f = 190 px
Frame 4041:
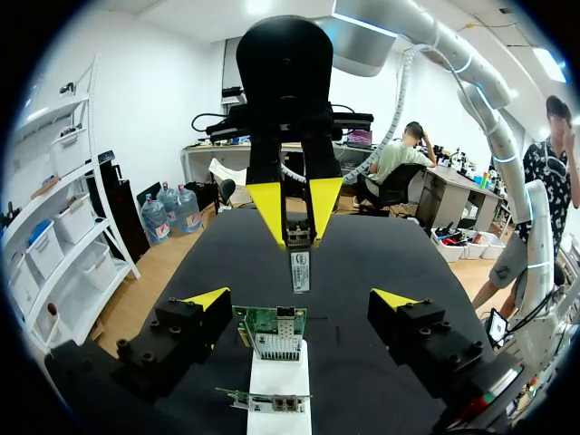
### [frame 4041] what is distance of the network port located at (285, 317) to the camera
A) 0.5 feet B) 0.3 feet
A

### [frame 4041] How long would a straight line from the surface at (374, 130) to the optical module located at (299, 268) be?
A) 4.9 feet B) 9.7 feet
B

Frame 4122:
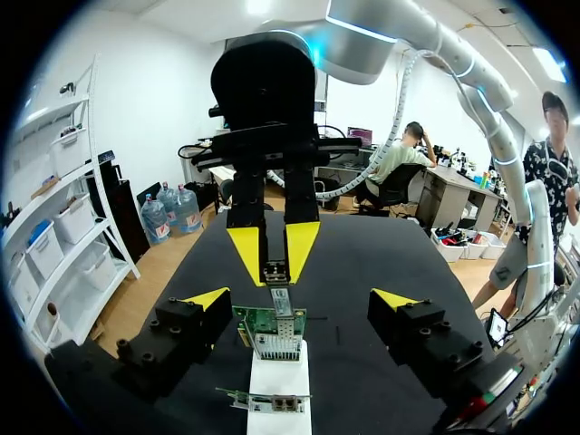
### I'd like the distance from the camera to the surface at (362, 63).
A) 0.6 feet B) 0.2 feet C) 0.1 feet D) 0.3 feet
A

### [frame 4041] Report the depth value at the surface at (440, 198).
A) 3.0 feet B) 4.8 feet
B

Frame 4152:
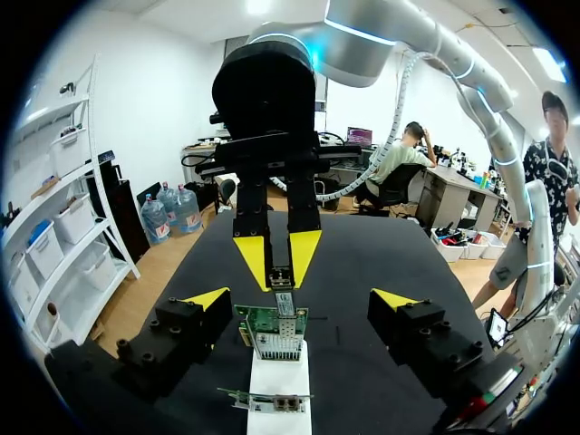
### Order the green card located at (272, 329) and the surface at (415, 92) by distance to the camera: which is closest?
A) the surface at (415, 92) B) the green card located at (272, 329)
B

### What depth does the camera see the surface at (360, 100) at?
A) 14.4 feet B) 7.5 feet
B

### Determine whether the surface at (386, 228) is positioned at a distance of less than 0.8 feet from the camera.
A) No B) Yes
A

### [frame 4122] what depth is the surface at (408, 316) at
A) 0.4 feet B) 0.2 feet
B

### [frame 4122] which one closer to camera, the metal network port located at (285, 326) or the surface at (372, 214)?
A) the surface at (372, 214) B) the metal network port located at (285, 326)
B

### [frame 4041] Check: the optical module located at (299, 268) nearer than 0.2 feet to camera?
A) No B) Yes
A

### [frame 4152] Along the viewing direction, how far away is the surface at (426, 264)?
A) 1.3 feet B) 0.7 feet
A

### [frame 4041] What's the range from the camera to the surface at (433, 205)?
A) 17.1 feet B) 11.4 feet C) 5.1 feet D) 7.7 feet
C

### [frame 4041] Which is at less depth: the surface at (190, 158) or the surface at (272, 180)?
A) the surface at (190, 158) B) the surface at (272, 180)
B

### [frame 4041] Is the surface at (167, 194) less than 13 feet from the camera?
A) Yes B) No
A

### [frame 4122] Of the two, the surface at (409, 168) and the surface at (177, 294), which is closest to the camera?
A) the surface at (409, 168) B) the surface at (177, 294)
B

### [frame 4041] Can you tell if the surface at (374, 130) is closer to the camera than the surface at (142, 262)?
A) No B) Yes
A

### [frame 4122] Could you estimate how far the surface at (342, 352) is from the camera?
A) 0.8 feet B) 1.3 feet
A

